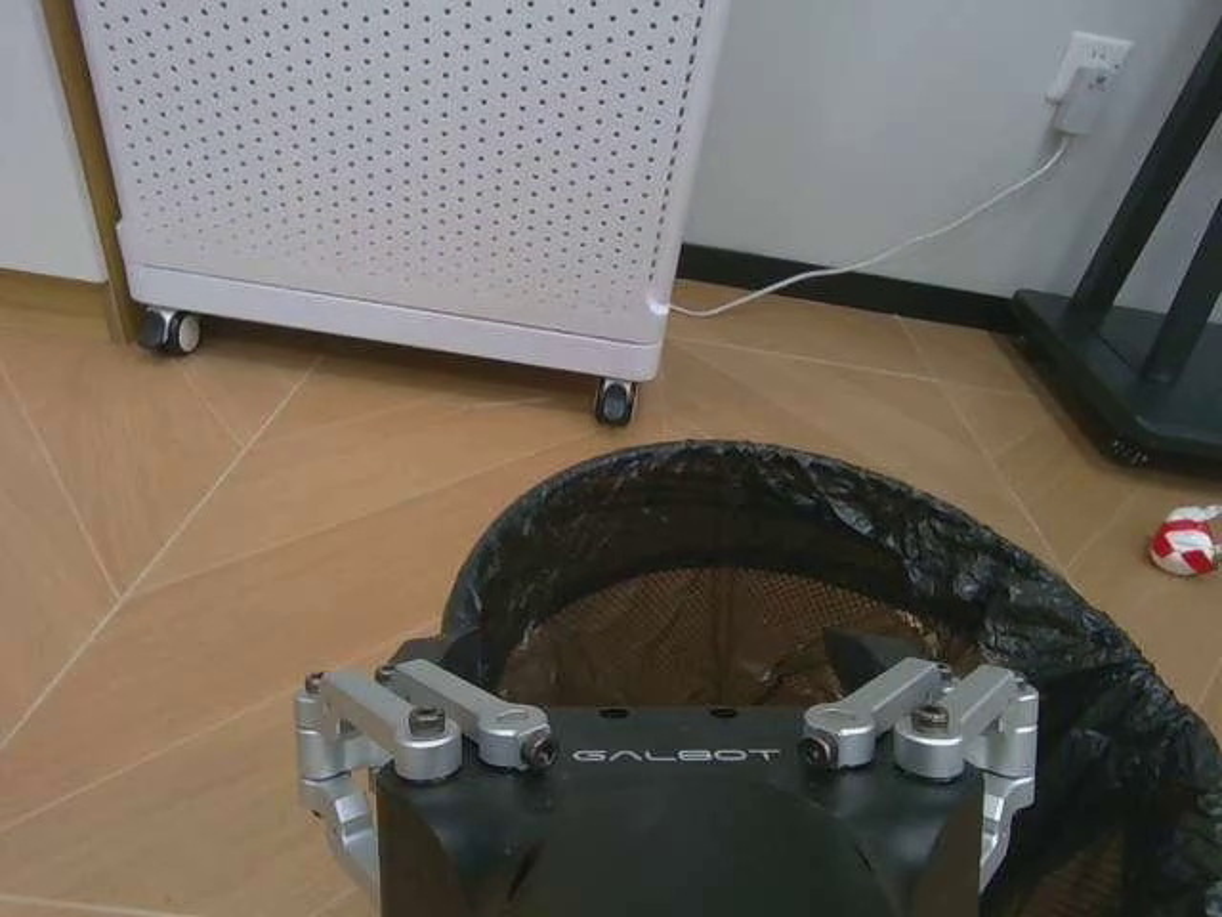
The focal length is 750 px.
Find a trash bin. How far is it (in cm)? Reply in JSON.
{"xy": [680, 572], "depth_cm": 34.6}
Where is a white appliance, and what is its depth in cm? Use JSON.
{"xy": [455, 176], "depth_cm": 67.0}
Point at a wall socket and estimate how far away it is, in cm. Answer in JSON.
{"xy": [1089, 48], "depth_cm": 100.2}
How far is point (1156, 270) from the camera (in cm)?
117.4
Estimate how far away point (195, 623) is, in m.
0.51
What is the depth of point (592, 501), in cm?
30.0
